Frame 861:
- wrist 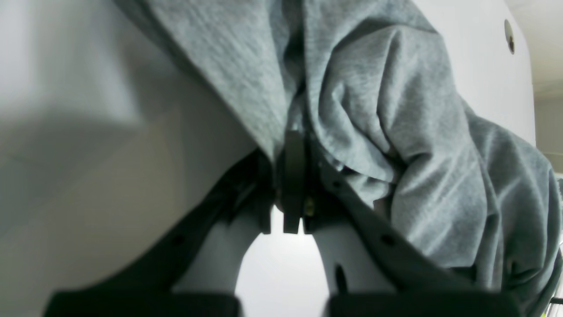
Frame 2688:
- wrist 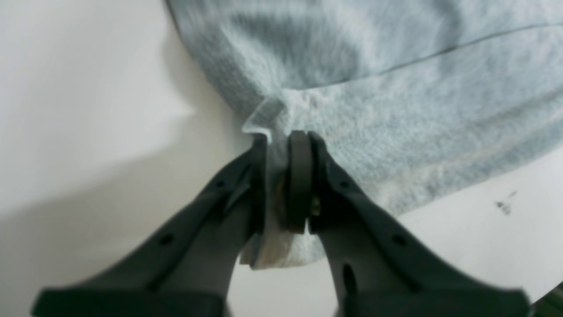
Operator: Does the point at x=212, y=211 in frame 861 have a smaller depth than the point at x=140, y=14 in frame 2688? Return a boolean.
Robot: True
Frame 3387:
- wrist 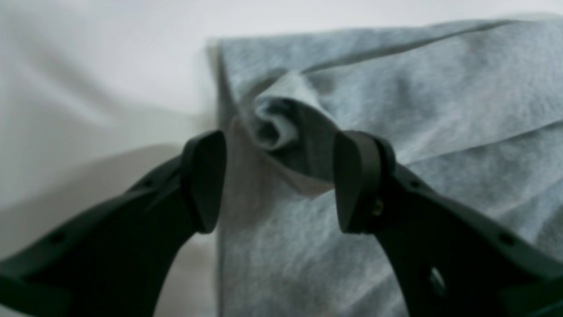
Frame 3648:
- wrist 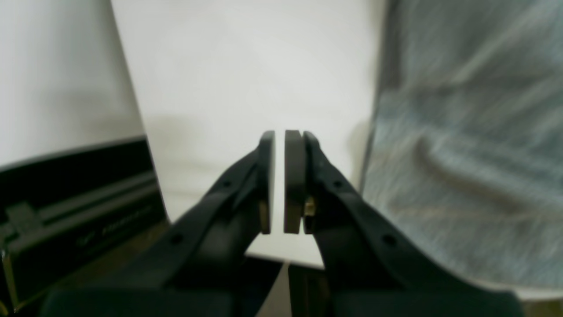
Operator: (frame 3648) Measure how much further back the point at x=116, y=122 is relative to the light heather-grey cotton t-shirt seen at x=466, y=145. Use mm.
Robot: Approx. 288 millimetres
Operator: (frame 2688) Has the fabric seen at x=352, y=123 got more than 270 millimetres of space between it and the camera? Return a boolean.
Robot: False
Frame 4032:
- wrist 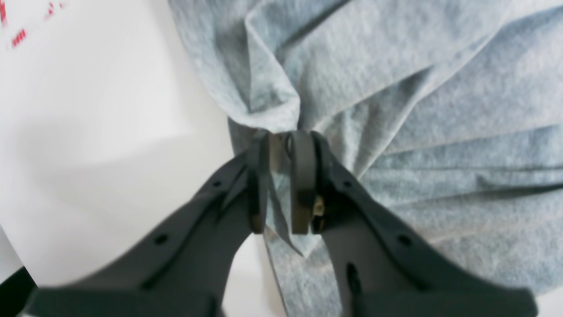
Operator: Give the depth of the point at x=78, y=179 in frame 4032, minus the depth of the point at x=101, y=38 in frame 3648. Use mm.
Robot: -209 millimetres
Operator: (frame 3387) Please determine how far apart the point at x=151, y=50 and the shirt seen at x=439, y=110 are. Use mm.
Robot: Approx. 158 millimetres
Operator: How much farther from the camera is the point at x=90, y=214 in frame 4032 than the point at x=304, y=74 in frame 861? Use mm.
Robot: 74 millimetres
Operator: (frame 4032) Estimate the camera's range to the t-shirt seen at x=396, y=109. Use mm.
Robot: Approx. 130 millimetres
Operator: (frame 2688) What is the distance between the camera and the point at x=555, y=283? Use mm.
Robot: Approx. 170 millimetres
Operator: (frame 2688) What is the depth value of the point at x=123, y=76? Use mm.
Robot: Approx. 133 millimetres
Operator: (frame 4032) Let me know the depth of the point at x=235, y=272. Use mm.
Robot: Approx. 202 millimetres
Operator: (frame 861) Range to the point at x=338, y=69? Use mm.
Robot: Approx. 144 millimetres
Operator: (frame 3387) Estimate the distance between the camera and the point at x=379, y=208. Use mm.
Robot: Approx. 84 millimetres
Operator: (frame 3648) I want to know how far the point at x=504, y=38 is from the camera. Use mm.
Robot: Approx. 153 millimetres
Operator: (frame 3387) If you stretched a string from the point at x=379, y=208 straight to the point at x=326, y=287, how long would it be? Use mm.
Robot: Approx. 79 millimetres
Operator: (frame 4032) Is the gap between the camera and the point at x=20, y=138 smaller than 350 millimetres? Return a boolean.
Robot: True
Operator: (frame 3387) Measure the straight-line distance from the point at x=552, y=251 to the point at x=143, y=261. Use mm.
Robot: Approx. 218 millimetres
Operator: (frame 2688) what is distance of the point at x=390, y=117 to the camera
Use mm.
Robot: Approx. 142 millimetres
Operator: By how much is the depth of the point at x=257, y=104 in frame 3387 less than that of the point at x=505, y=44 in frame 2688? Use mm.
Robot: 26 millimetres
